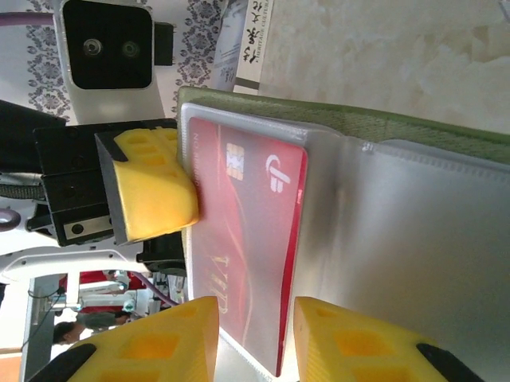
Q1. pointing line of jaws within 20 mm of the red credit card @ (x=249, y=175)
A1. no

Q2. How far does the hand need to go straight ahead to be even with the red credit card? In mm, please. Number only.
A2. 22

